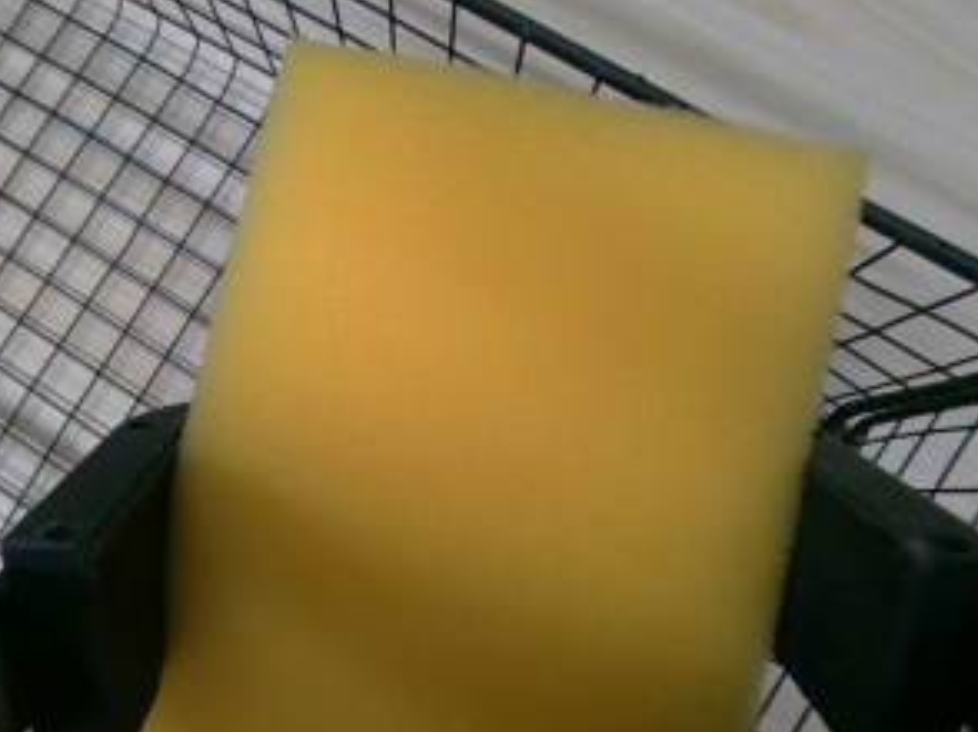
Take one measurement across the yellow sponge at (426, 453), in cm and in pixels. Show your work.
Real size ≈ 6.6 cm
Edge pixels: (194, 406), (790, 529)
Apparent size = √((790 − 194)² + (529 − 406)²) = 609 px
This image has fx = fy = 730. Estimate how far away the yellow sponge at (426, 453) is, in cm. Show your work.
Distance from the camera = focal length × real size / apparent size = 730 × 6.6 / 609 = 7.9 cm
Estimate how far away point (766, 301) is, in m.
0.075
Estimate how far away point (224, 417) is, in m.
0.080
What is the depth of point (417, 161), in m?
0.077
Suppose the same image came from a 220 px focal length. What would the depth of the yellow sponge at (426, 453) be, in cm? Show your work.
Distance from the camera = focal length × real size / apparent size = 220 × 6.6 / 609 = 2.4 cm
